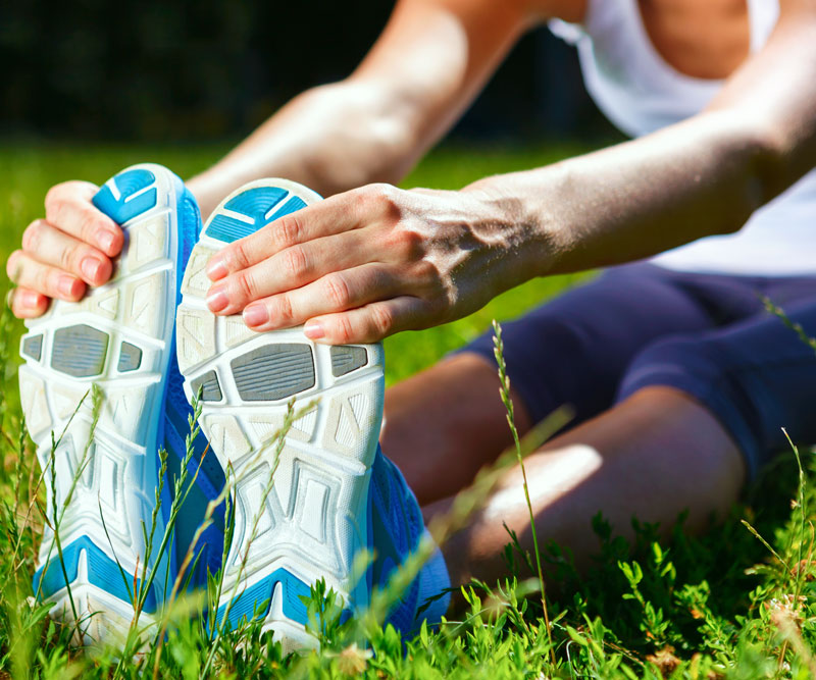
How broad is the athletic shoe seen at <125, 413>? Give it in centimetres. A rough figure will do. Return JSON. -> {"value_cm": 8}
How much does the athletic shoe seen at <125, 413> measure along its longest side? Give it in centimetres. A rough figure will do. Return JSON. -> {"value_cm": 26}
